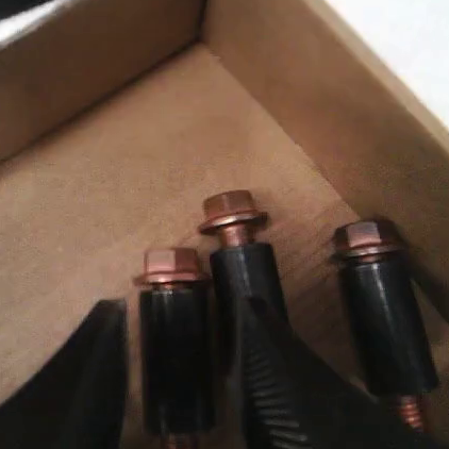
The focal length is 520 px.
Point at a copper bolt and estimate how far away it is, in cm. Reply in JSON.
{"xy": [233, 216], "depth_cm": 14.4}
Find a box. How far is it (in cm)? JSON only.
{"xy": [3, 200], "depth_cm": 16.0}
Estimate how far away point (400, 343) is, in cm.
13.4
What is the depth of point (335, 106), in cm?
13.9
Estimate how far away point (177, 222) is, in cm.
16.1
